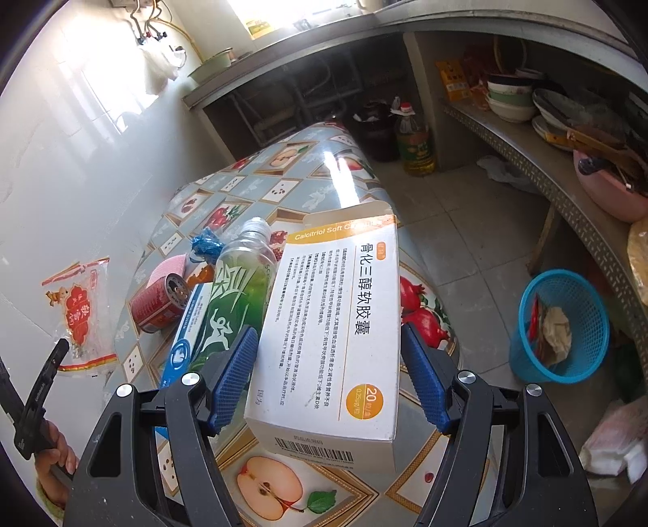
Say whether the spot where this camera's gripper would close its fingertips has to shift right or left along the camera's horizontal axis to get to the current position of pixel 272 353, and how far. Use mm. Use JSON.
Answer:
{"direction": "left", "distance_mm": 30}

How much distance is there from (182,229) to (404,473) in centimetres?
60.7

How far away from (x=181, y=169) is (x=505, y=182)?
4.378 feet

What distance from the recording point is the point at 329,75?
1.05m

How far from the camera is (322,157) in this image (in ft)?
1.47

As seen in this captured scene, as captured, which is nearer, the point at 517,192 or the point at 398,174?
the point at 517,192

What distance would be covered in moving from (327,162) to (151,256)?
460mm

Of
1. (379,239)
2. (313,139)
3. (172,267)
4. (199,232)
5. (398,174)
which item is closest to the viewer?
(379,239)

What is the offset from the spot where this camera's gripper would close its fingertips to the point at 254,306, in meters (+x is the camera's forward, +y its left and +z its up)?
(0.095, 0.073, -0.001)

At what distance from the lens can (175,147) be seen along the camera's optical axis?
0.76 metres

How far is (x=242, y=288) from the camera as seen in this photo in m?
0.22

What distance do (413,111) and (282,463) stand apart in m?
1.12

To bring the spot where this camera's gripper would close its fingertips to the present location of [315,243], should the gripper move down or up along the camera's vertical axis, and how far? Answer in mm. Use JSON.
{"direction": "up", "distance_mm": 50}

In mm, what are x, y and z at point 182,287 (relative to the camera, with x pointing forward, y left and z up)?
(324, 222, -31)

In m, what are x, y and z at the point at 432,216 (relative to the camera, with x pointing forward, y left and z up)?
(0.884, -0.384, 0.191)

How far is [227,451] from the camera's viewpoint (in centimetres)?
18.0

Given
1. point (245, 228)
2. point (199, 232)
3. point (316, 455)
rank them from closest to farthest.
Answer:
point (316, 455) < point (245, 228) < point (199, 232)

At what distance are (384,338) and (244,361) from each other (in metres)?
0.06

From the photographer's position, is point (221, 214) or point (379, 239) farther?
point (221, 214)

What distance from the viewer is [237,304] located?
0.695 feet

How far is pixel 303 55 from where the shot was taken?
781 millimetres

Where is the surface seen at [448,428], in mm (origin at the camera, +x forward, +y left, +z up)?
(58, -36, -50)

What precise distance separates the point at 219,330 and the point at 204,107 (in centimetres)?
119.3

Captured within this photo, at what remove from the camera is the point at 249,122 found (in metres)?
1.37

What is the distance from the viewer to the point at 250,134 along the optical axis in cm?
138.3

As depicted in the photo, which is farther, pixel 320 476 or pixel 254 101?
pixel 254 101

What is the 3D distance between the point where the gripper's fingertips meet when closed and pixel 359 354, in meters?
0.03
